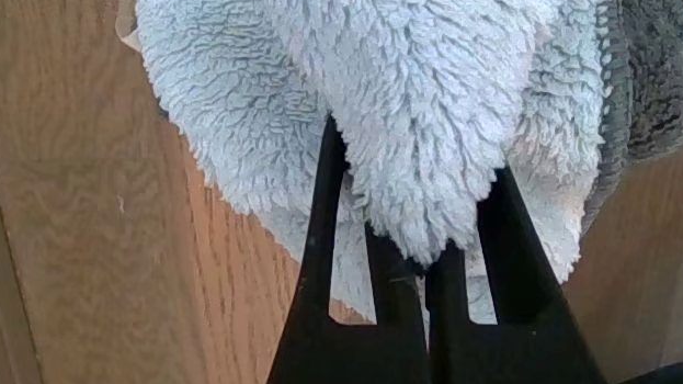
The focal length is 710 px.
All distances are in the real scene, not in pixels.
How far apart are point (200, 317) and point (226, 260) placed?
58 millimetres

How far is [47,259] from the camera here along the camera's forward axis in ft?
1.769

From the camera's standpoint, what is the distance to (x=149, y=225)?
525mm

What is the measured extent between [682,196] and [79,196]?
0.433m

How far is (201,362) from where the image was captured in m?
0.584

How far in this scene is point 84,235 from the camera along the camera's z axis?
529 millimetres

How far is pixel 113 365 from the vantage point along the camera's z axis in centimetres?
58.7

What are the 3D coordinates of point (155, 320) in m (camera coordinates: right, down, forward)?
(-0.146, 0.100, 0.566)

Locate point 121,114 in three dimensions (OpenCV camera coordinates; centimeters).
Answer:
(-15.0, -5.3, 48.4)

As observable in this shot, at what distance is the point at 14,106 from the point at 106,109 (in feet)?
0.205

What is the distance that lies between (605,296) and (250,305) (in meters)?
0.273

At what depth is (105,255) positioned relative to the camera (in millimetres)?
537

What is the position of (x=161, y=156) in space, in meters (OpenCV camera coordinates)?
(-0.126, -0.025, 0.499)

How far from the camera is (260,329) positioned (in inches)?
22.43

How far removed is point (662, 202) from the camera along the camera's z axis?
0.514 meters

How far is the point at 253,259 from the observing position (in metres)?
0.539
